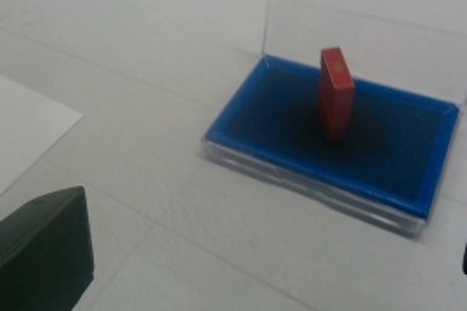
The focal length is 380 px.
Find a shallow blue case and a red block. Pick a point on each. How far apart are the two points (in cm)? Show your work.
Shallow blue case: at (372, 176), depth: about 20.7 cm
Red block: at (335, 79), depth: about 19.7 cm
Offset across the image: about 5.6 cm
Depth offset = 20.7 - 19.7 = 1.0 cm
Straight-line distance = sqrt(offset across the image^2 + depth offset^2) = sqrt(5.6^2 + 1.0^2) = 5.7 cm
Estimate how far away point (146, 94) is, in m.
0.286
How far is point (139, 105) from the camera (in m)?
0.280
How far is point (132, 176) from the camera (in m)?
0.243
